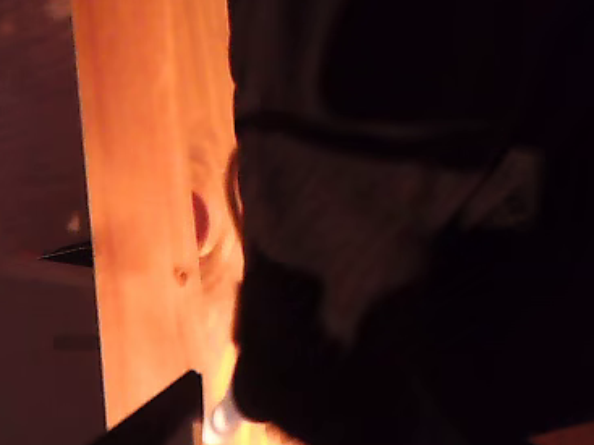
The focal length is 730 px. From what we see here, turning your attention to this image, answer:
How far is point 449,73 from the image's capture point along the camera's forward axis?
0.205 metres

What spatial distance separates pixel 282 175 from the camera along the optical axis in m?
0.223

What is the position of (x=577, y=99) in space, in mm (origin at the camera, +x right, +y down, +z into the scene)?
(72, -32, 191)

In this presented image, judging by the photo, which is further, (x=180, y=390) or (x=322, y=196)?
(x=322, y=196)

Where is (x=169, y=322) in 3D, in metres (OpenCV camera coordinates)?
(-0.042, 0.033, 0.240)

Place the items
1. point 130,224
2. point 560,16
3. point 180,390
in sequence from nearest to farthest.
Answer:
point 180,390 → point 560,16 → point 130,224

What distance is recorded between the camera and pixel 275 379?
0.217m

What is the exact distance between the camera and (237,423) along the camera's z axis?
0.740 ft

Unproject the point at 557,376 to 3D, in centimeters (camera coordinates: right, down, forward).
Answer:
(6.5, 3.9, 18.5)

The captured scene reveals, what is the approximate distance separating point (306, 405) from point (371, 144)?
0.077 metres

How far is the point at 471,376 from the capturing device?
0.630 feet

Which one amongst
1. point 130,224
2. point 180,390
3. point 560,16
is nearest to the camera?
point 180,390

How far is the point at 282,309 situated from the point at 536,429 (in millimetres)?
77

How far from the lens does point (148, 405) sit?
11.3cm

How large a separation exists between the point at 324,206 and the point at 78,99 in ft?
0.360

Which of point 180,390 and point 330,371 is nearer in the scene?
point 180,390

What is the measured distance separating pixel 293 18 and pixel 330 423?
12.2cm

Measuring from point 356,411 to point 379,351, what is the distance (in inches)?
0.71

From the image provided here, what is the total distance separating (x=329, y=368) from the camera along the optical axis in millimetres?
210

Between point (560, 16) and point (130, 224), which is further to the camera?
point (130, 224)

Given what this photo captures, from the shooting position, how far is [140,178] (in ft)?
0.821

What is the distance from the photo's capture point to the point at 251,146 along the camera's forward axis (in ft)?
0.755

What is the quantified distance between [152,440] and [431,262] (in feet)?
0.385
